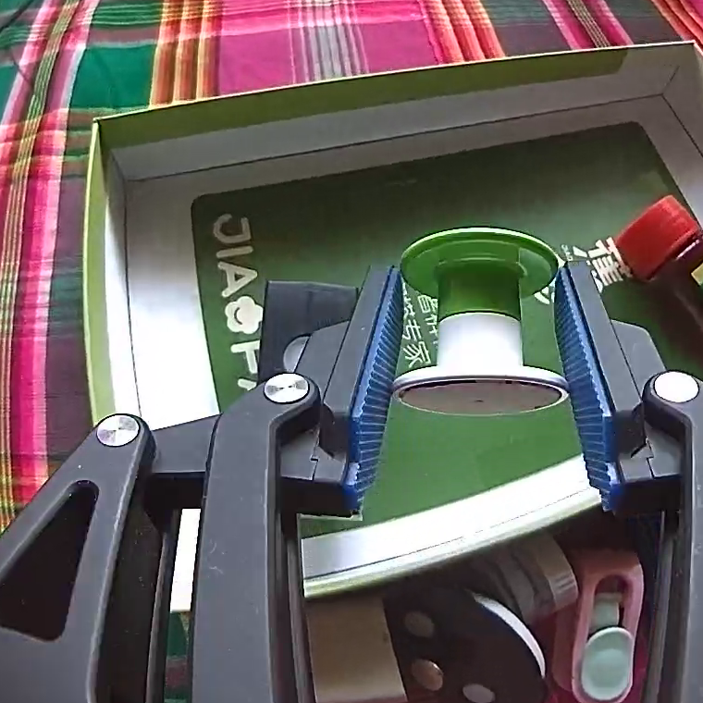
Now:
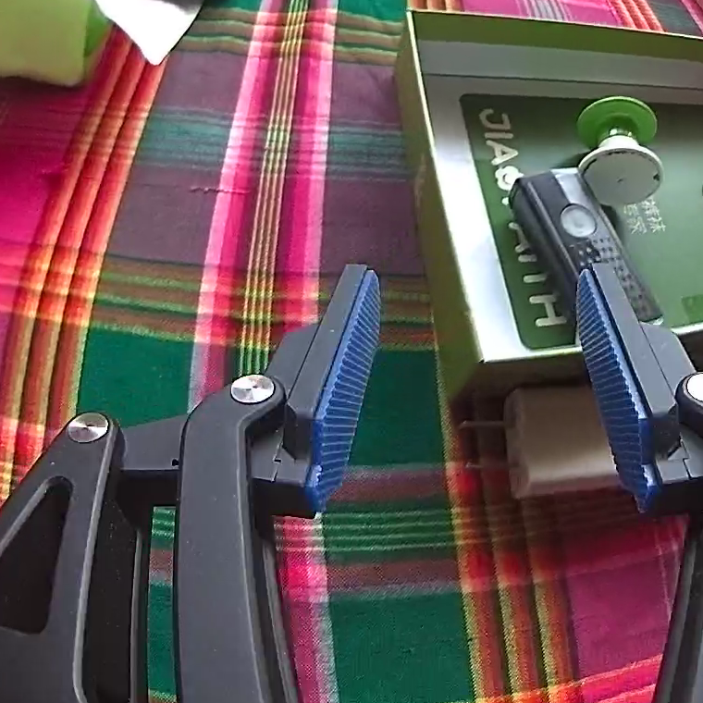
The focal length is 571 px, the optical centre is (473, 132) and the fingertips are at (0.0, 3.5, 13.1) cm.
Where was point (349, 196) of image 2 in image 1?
[67, 358]
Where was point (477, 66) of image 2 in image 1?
[214, 156]
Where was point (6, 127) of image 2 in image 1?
out of view
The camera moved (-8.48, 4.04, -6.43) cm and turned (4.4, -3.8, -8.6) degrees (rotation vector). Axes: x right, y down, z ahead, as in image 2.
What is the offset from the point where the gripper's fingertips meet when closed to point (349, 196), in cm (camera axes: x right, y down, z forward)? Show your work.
Same point in image 1: (67, 358)
Lens distortion: too large to triangulate
Depth by eye: about 20.5 cm
Right of the camera: about -4.6 cm
Down from the camera: about 2.4 cm
Offset = (right, down, depth) - fingertips = (-4.6, 2.4, 20.5) - (0.0, 3.5, 13.1) = (-4.6, -1.1, 7.4) cm
Between the fingers? no
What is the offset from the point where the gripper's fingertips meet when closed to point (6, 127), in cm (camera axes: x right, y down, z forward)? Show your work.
Same point in image 1: out of view, so can't triangulate
Depth by eye: about 17.9 cm
Right of the camera: about -19.5 cm
Down from the camera: about -0.2 cm
Offset = (right, down, depth) - fingertips = (-19.5, -0.2, 17.9) - (0.0, 3.5, 13.1) = (-19.5, -3.7, 4.8) cm
Between the fingers? no
